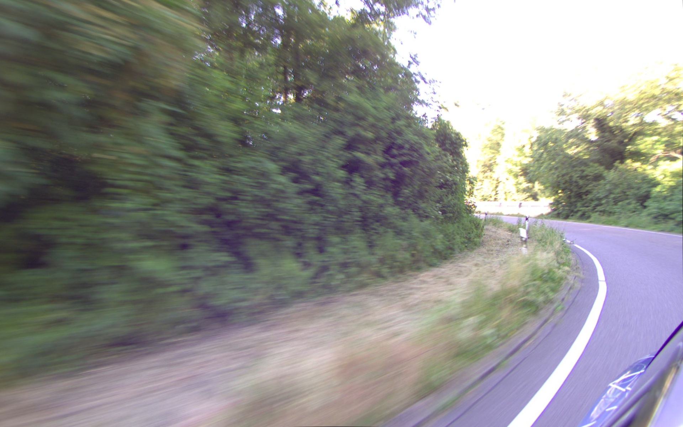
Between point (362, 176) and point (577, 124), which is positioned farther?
point (577, 124)

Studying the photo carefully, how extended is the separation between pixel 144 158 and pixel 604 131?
4019 centimetres

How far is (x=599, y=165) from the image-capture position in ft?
101

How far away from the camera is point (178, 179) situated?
6344 millimetres

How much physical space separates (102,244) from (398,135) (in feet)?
26.0

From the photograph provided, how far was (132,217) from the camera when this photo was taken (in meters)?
4.72

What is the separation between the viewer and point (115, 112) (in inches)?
204

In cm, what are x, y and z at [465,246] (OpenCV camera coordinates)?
(517, 141, 1419)

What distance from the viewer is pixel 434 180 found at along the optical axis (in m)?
14.6

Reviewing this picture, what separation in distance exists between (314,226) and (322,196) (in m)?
0.82

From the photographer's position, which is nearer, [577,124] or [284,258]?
[284,258]

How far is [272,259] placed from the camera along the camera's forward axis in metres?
6.79

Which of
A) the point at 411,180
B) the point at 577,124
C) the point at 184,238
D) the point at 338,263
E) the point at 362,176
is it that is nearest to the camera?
the point at 184,238

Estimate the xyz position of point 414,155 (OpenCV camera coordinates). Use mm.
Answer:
(2314, -1549, 10591)

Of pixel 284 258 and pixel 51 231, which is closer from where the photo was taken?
pixel 51 231

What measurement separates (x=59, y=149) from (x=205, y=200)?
2.40m

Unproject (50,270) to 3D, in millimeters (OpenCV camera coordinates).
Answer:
(-3630, 742, 4471)

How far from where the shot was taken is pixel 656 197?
2268cm

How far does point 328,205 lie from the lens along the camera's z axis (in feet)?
25.4

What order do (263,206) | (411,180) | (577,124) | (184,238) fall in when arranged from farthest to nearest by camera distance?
(577,124) > (411,180) > (263,206) > (184,238)

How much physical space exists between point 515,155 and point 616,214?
58.7 metres

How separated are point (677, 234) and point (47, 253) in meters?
22.9

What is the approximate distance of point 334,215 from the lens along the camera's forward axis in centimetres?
827
